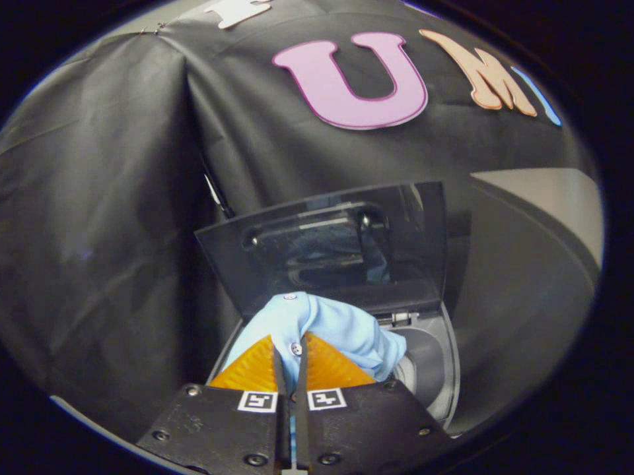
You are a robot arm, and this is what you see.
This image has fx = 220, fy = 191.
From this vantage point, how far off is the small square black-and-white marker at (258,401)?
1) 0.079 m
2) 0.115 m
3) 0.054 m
3) 0.054 m
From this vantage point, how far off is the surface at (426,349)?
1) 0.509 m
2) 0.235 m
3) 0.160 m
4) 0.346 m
2) 0.235 m
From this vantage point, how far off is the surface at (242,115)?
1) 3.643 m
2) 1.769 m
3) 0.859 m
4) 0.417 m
4) 0.417 m
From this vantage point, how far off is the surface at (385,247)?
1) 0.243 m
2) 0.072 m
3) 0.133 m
1) 0.243 m
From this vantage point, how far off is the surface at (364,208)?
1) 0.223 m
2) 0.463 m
1) 0.223 m
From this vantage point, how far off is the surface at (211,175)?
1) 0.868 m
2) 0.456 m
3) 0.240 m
2) 0.456 m
